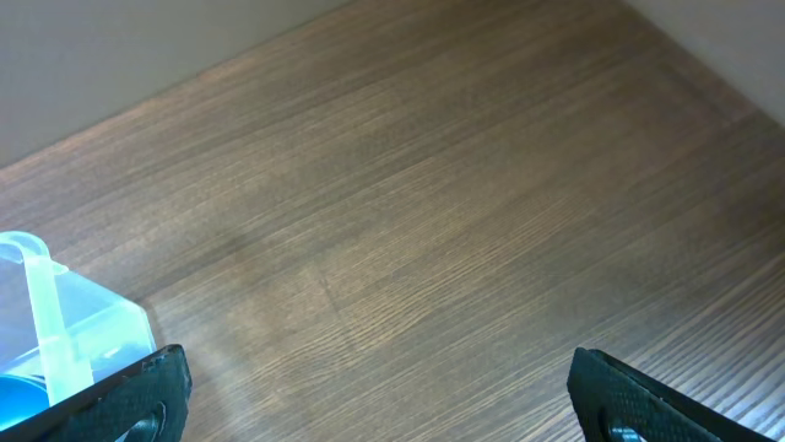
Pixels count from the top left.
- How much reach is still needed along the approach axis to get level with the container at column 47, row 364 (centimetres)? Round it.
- approx. 9cm
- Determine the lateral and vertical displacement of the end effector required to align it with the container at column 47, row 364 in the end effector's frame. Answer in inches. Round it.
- left: 8in / down: 4in
